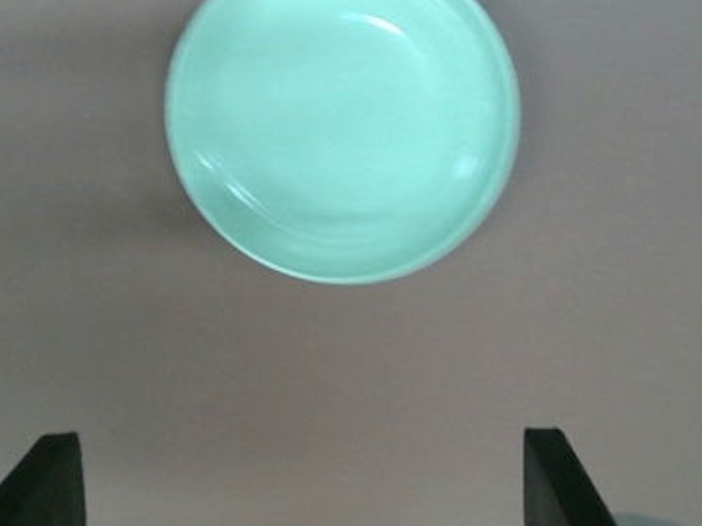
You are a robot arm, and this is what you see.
Tell me how to nudge the arm so it's aiming right at the mint green plate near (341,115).
Answer: right by 0.7cm / up by 6.0cm
How much further along its pointing direction must the tool tip go to reach the level of the mint green plate?
Answer: 29.0cm
